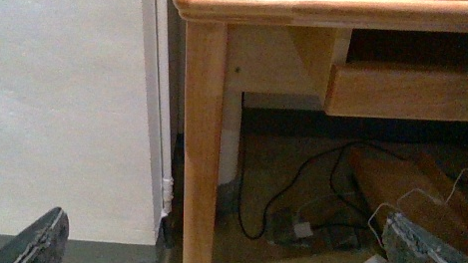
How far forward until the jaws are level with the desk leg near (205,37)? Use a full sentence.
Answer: For the fingertips to be even with the desk leg near (205,37), the arm must advance 28.1 centimetres.
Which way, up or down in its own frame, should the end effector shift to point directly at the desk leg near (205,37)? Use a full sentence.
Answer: For pointing at the desk leg near (205,37), the required vertical shift in the tool frame is down.
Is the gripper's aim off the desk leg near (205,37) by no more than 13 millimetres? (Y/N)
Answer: N.
